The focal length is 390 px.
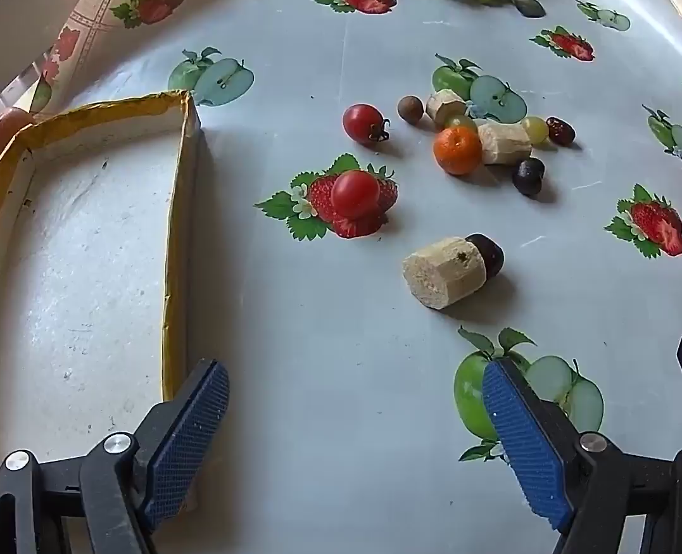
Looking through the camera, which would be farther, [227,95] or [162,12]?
[162,12]

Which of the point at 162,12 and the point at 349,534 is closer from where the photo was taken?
the point at 349,534

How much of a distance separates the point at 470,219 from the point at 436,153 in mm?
55

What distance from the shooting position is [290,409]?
0.196 m

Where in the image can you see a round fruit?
(4, 132)

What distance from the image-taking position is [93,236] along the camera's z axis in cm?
24.9

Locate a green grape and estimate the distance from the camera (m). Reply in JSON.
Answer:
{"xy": [533, 130], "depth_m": 0.279}

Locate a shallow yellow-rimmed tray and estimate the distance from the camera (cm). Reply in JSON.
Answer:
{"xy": [171, 248], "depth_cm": 20.3}

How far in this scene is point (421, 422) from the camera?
18.8 cm

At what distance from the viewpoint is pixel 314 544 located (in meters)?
0.158

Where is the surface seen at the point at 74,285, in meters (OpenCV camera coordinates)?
(-0.188, 0.009, 0.229)

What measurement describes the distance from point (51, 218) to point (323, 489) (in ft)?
0.945

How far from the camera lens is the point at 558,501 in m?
0.062

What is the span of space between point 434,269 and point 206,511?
0.569ft

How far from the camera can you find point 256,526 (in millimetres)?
163

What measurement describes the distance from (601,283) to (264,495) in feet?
0.796

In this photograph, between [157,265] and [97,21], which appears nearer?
[157,265]

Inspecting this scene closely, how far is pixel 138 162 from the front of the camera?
0.281 m

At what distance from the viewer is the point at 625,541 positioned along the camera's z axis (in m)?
0.136

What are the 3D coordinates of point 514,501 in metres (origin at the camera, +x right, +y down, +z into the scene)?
(0.086, 0.115, 0.160)
